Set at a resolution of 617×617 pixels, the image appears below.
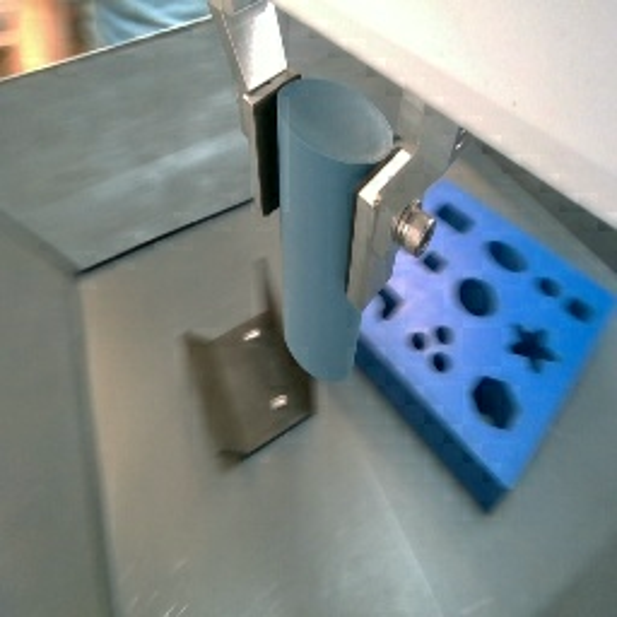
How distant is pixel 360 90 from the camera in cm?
62.0

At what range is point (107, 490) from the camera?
0.372m

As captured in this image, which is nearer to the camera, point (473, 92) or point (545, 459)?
point (473, 92)

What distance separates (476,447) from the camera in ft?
1.072

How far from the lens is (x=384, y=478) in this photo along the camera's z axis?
366 millimetres

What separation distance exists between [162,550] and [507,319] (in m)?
0.381

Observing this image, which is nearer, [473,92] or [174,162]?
[473,92]

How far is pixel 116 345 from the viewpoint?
1.502ft

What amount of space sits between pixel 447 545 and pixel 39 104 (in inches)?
23.72

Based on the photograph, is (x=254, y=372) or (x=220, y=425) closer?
(x=220, y=425)

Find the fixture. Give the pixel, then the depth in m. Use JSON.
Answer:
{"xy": [242, 386], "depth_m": 0.415}

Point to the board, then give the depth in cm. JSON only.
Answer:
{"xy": [495, 338], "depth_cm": 38.0}

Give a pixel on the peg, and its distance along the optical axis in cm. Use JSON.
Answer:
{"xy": [314, 302], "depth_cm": 14.8}

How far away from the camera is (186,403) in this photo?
0.415 metres

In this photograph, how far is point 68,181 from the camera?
0.508 meters

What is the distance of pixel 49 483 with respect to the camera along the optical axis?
342mm

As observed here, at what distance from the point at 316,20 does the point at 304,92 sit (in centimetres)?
3.5

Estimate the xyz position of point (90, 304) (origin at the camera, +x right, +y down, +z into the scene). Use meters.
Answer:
(-0.278, -0.003, 0.492)

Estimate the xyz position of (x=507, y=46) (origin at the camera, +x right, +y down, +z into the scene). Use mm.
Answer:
(34, -33, 62)

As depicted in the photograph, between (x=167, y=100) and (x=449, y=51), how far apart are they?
54.6cm
